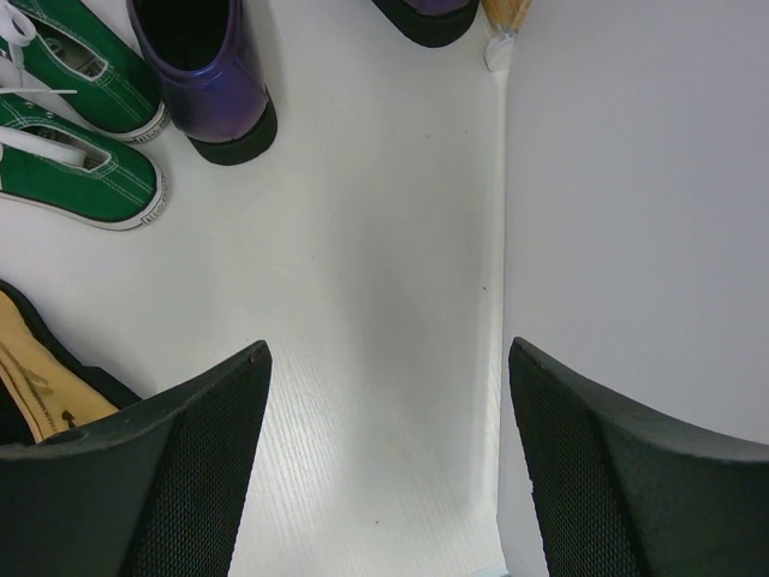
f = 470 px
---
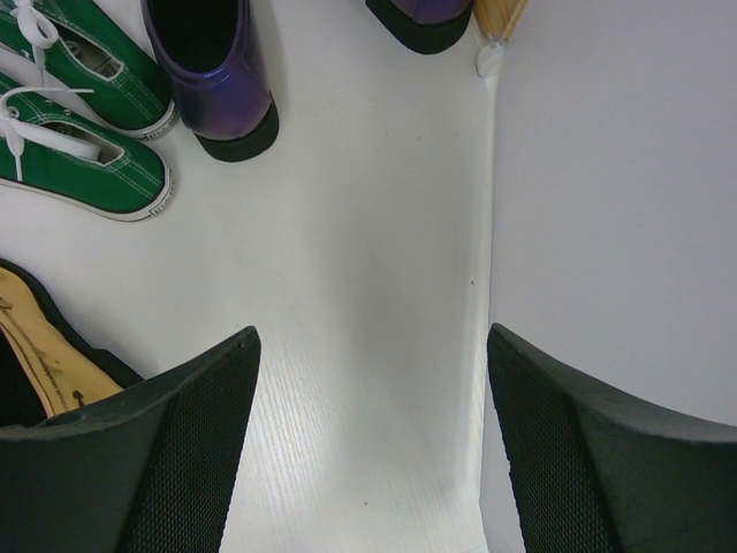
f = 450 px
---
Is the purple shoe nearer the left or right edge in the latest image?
left

